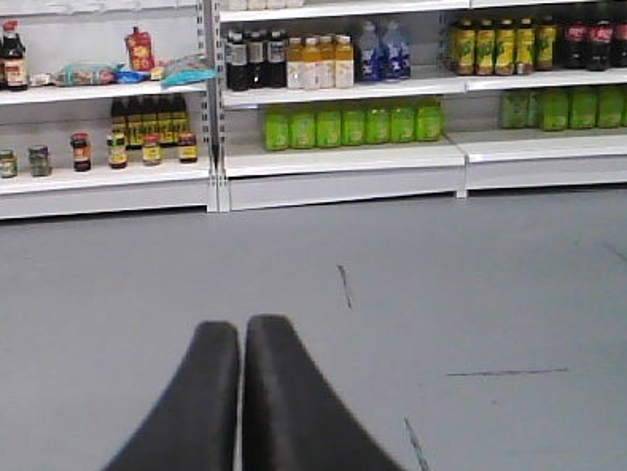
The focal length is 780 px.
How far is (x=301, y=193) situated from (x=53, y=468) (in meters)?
1.520

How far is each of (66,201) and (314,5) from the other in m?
1.131

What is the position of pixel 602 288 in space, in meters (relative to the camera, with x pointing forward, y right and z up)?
(2.253, 0.781, -0.141)

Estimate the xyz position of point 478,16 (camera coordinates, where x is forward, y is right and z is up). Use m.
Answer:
(2.975, 0.617, 0.824)

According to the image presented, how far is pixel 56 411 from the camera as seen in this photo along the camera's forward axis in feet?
5.632

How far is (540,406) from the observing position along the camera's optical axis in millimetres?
1741

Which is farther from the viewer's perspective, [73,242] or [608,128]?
[608,128]

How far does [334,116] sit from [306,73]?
241 millimetres

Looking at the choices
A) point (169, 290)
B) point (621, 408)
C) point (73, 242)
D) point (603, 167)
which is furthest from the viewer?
point (603, 167)

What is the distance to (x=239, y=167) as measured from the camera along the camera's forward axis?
283.9 cm

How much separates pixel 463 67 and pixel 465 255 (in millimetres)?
837

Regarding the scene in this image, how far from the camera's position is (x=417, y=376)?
6.065 feet

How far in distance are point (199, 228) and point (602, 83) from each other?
162.9 centimetres

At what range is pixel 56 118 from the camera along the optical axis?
297.5 centimetres

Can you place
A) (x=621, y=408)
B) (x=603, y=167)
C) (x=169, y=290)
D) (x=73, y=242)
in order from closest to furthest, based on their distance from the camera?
(x=621, y=408) < (x=169, y=290) < (x=73, y=242) < (x=603, y=167)

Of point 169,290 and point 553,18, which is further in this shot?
point 553,18

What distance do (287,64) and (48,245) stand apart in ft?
3.479

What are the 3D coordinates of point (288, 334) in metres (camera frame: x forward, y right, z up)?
(0.110, -0.003, -0.014)

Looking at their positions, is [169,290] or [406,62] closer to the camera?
[169,290]

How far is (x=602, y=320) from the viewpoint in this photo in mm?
2087

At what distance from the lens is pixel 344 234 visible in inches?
103.38

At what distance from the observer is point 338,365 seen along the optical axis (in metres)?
1.894

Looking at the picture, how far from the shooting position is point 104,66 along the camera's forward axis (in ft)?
9.109
